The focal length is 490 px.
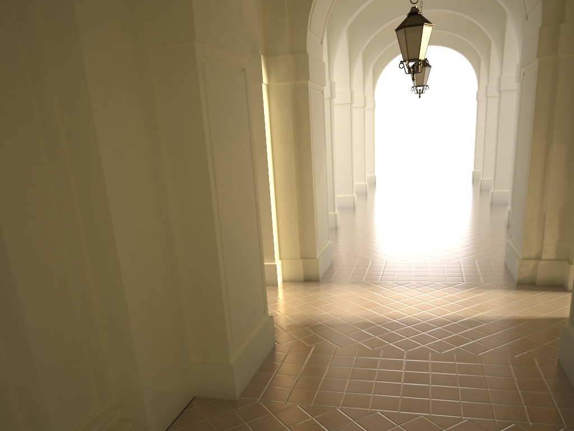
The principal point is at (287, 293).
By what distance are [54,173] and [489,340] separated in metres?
5.39

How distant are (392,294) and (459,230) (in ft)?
18.4

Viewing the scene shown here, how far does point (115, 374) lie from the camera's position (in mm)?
4498

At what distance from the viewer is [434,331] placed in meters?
6.80

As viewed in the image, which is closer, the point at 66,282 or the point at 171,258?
the point at 66,282

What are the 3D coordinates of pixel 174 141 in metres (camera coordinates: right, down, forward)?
(-1.08, -1.46, 4.69)

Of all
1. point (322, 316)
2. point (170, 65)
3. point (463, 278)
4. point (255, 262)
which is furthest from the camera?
point (463, 278)

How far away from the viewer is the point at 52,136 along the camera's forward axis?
12.3 feet

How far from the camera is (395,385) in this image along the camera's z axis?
548 cm

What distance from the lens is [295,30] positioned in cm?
824

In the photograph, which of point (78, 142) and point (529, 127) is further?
point (529, 127)

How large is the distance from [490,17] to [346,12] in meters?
5.43

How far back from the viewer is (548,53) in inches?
291

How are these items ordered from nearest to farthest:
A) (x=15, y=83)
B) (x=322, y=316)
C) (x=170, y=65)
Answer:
(x=15, y=83) → (x=170, y=65) → (x=322, y=316)

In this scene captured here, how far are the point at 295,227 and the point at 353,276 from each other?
58.8 inches

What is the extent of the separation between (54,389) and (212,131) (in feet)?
8.92

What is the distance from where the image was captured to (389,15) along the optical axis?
15728 mm

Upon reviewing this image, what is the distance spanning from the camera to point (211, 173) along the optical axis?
4.75m

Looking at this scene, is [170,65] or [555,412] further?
[555,412]

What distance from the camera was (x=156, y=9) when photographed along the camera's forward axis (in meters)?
4.31

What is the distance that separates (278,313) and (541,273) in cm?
451

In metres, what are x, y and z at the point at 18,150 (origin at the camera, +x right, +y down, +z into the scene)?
(-1.91, -1.02, 3.49)

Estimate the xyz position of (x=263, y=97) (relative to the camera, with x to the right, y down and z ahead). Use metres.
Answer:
(-0.40, -3.34, 8.37)
